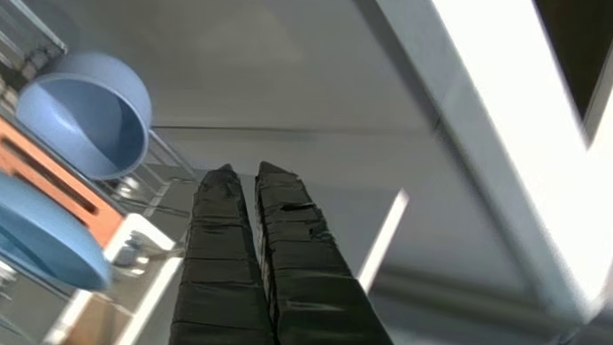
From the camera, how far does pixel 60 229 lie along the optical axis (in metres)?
0.357

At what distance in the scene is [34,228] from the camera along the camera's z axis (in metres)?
0.352

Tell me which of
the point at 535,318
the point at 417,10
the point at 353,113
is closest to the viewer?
the point at 417,10

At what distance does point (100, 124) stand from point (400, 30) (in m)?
0.246

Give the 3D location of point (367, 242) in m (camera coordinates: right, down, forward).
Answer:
(0.044, 0.054, 0.455)

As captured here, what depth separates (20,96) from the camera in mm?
410

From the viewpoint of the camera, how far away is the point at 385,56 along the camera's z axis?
0.439m

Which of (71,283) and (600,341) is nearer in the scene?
(71,283)

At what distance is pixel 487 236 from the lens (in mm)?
623

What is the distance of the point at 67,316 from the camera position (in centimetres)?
44.5

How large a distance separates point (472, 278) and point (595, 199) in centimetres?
17.0

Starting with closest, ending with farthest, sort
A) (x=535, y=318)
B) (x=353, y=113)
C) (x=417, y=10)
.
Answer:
(x=417, y=10) → (x=353, y=113) → (x=535, y=318)

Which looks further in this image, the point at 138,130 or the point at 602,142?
the point at 602,142

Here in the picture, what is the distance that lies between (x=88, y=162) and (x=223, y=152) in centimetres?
28.9

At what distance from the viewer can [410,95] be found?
0.467 meters

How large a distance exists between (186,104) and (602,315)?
52.4 centimetres

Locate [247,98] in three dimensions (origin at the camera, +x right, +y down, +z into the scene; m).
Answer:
(-0.063, -0.076, 0.595)

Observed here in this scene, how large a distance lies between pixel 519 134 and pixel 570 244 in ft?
0.570

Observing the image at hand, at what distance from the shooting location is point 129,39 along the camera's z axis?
590mm

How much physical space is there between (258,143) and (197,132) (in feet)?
0.316

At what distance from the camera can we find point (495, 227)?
0.598 m

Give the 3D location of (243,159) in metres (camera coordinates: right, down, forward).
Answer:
(-0.083, -0.017, 0.741)
